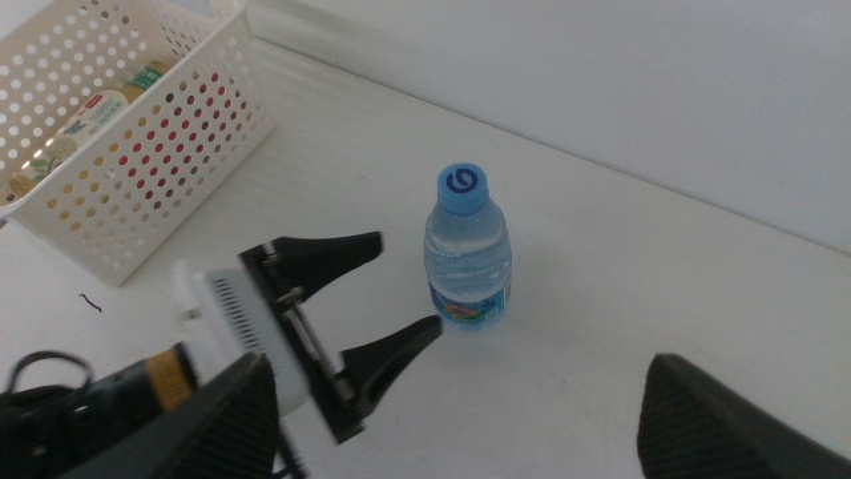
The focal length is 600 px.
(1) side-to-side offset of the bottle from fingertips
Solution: Right by 2.0 cm.
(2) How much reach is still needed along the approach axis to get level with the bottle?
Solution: 27.2 cm.
